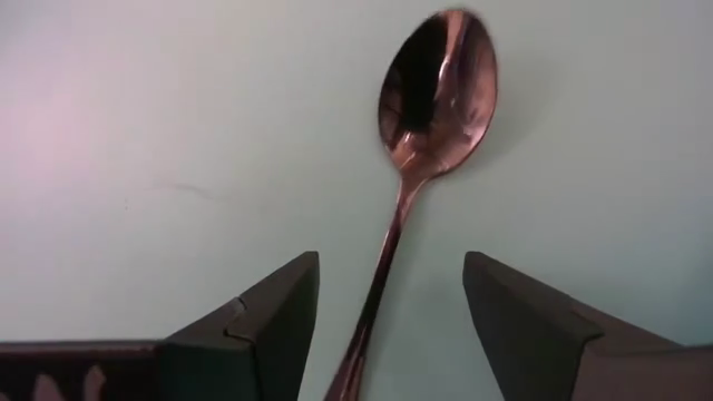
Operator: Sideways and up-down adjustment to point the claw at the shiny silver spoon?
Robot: 0.016 m to the right, 0.050 m up.
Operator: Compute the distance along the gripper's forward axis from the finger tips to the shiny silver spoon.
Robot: About 0.030 m.
